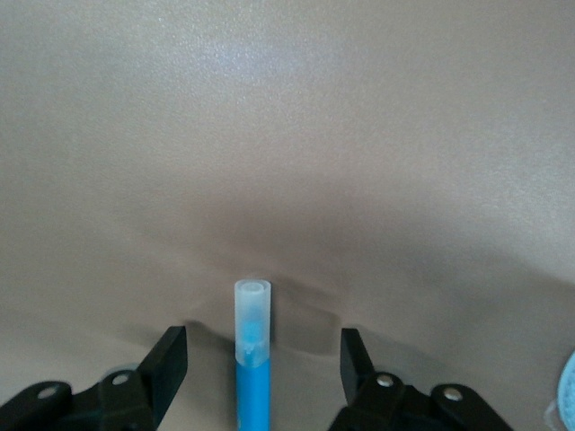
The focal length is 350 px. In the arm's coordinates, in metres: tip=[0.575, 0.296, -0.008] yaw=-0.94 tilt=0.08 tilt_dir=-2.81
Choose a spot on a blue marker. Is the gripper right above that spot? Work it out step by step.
Blue marker: at (252, 292)
Spot straight below the gripper: (266, 343)
Error right in the image ≈ -0.005 m
Error up in the image ≈ 0.029 m
Image right, in the arm's axes = (cos(yaw), sin(yaw)) = (cos(-0.94), sin(-0.94)) = (0.590, -0.808)
Image up, in the arm's axes = (-sin(yaw), cos(yaw)) = (0.808, 0.590)
Move = error right × image right + error up × image up = -0.005 × (0.590, -0.808) + 0.029 × (0.808, 0.590) = (0.020, 0.021) m
New position = tip + move = (0.575, 0.296) + (0.020, 0.021) = (0.595, 0.317) m
Length of the move = √(0.020² + 0.021²) = 0.029 m
Lined up (within 0.02 m)? 0.029 ≥ 0.02, so no
